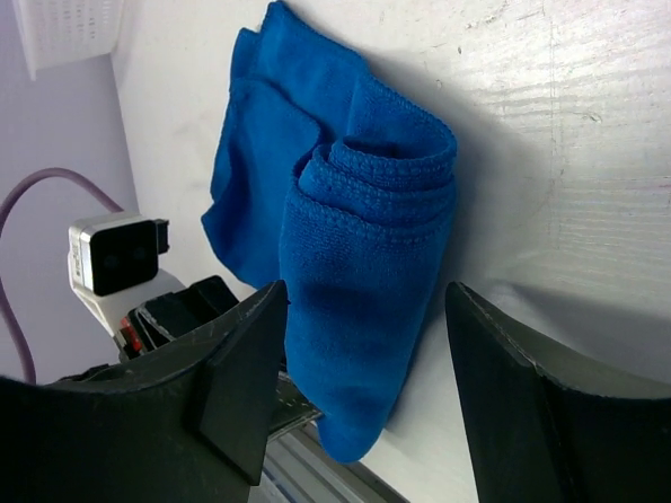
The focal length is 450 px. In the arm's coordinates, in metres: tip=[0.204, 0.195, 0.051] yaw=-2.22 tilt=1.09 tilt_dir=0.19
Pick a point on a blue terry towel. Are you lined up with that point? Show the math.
Blue terry towel: at (334, 187)
Where the gripper would land, going straight down: (373, 290)
Offset right in the picture ≈ -0.003 m
Offset up in the picture ≈ 0.035 m
Picture right, in the arm's axes = (cos(yaw), sin(yaw)) = (cos(-2.22), sin(-2.22)) = (-0.605, -0.797)
Picture up, in the arm's axes = (-sin(yaw), cos(yaw)) = (0.797, -0.605)
Move = offset right × picture right + offset up × picture up = -0.003 × (-0.605, -0.797) + 0.035 × (0.797, -0.605) = (0.030, -0.019) m
Goal = tip + move = (0.204, 0.195) + (0.030, -0.019) = (0.234, 0.176) m
Distance to move = √(0.030² + (-0.019)²) = 0.036 m
Lined up (within 0.02 m)? 0.036 ≥ 0.02, so no
